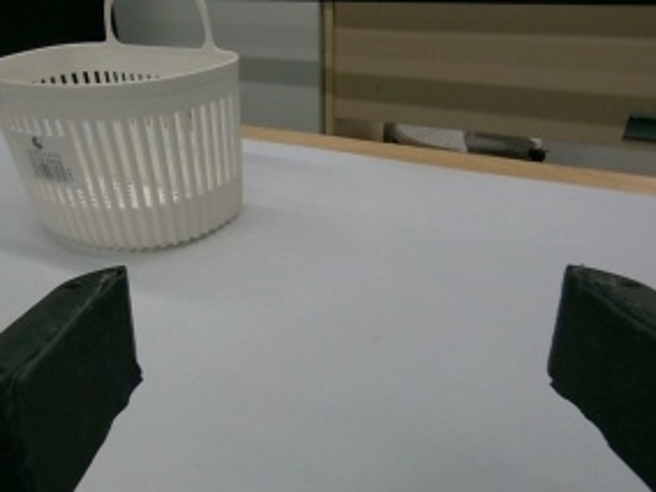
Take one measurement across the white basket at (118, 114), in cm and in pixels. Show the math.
Real size: about 13.7 cm
Edges: (17, 165), (236, 76)
Apparent size = sqrt((236 - 17)^2 + (165 - 76)^2) = 236 px
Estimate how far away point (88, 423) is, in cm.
7.6
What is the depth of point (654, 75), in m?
1.160
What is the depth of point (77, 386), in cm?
7.3
